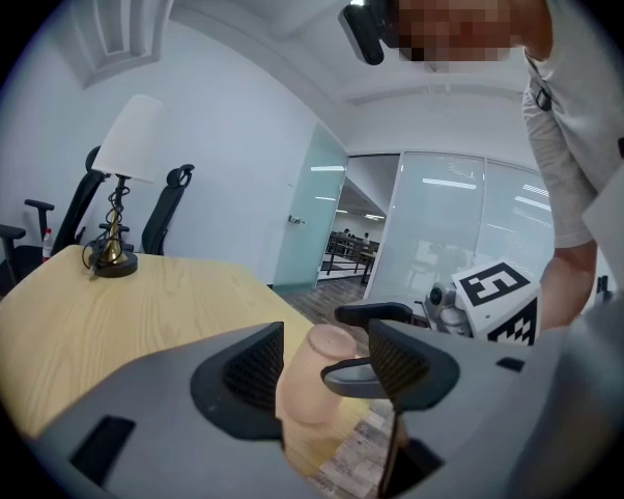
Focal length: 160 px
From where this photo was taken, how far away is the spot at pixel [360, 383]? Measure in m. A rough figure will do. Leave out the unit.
0.09

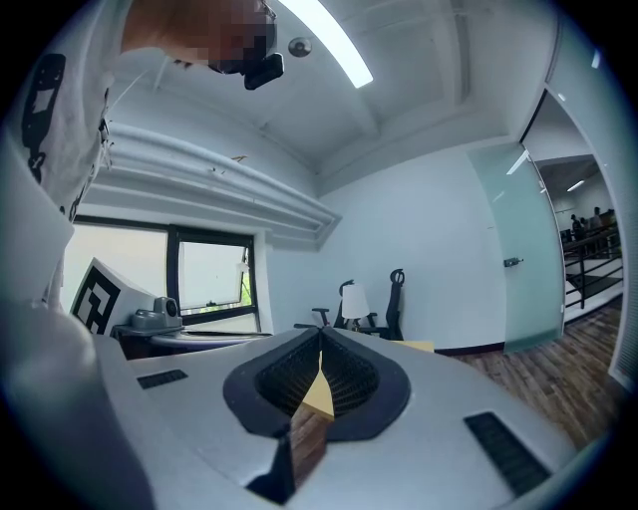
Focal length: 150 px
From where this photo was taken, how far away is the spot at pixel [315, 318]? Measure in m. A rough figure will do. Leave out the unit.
2.06

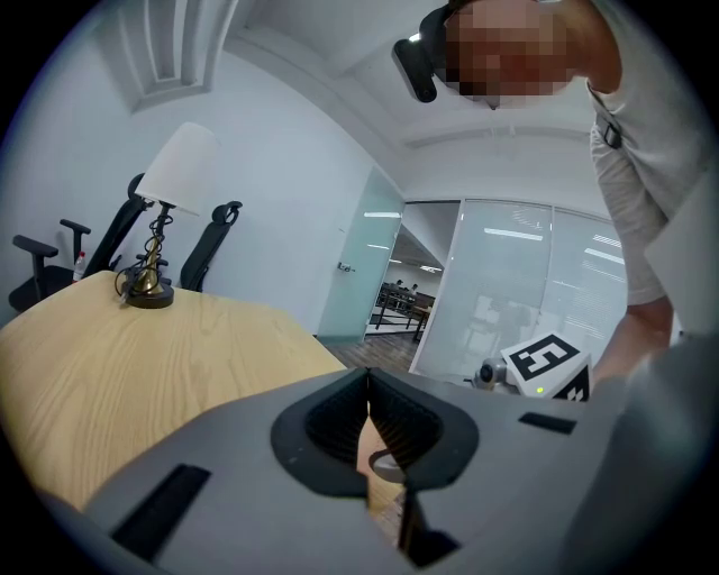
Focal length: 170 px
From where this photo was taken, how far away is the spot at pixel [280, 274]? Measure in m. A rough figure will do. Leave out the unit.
1.47

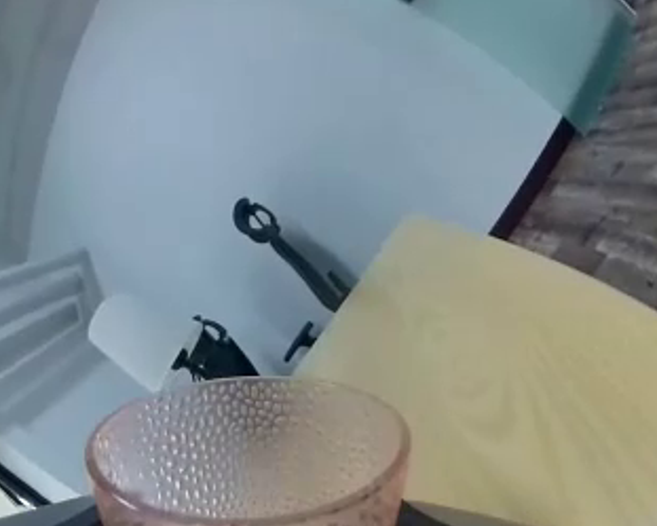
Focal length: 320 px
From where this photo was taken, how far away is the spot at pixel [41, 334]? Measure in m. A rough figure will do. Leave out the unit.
1.36

